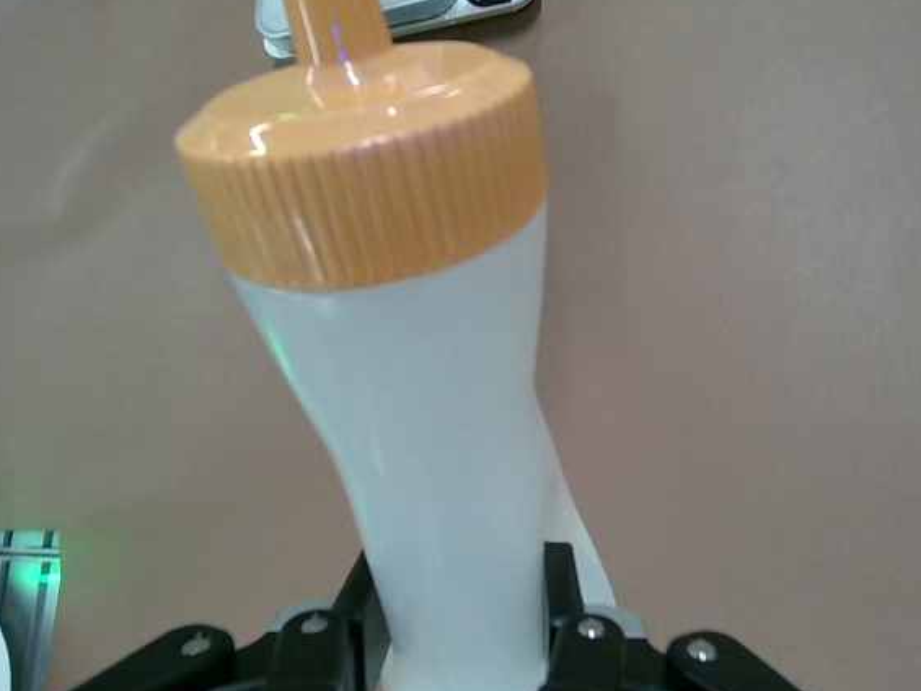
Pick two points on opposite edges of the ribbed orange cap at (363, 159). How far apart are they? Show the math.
Actual size ≈ 3.8 cm
Edges: (292, 288), (429, 43)
Size in pixels = √((429 − 292)² + (288 − 43)²) = 281 px
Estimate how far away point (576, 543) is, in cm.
31.3
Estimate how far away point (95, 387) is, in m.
0.458
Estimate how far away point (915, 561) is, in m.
0.290
